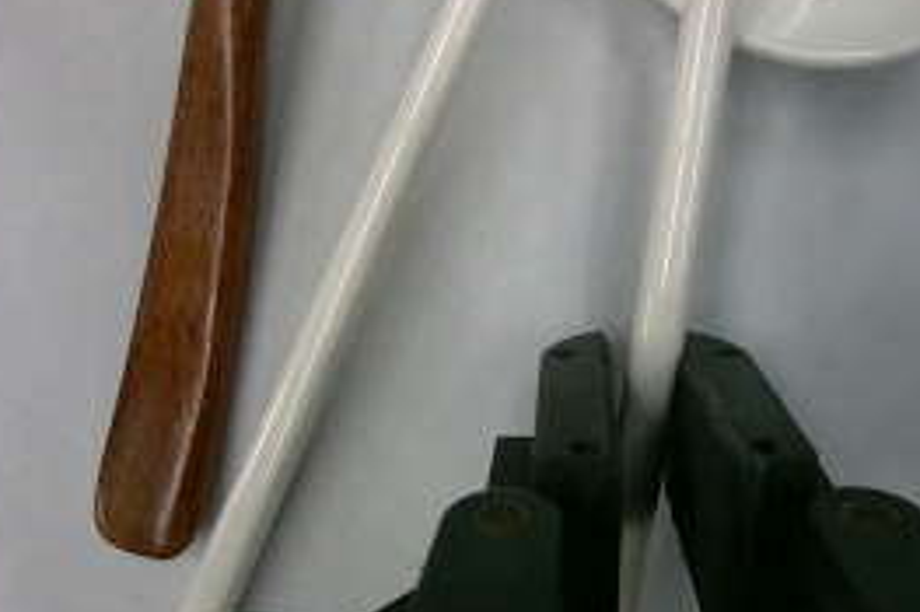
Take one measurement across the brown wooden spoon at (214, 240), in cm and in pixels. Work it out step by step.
Real size: about 1.4 cm
Edge pixels: (154, 229), (250, 247)
Apparent size = sqrt((250 - 154)^2 + (247 - 229)^2) = 98 px
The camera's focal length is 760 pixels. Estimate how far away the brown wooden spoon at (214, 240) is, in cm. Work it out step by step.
Distance = focal length * real size / apparent size = 760 * 1.4 / 98 = 10.9 cm
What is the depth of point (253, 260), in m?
0.115
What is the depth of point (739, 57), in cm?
10.3
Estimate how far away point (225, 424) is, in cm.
11.9
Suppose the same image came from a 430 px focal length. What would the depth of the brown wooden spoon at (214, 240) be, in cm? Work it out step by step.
Distance = focal length * real size / apparent size = 430 * 1.4 / 98 = 6.1 cm
